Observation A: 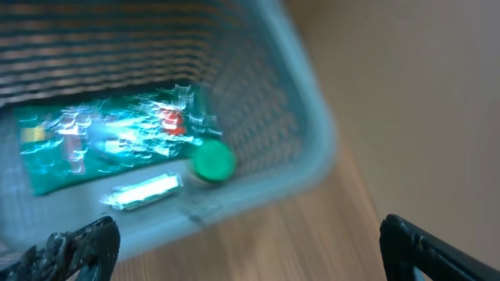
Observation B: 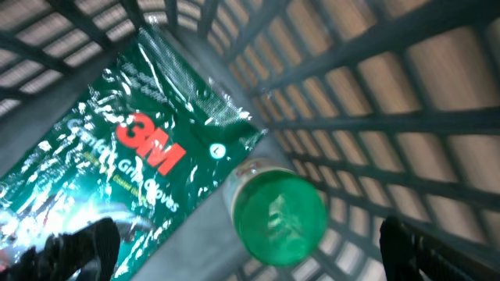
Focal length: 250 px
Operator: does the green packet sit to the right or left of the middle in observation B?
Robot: left
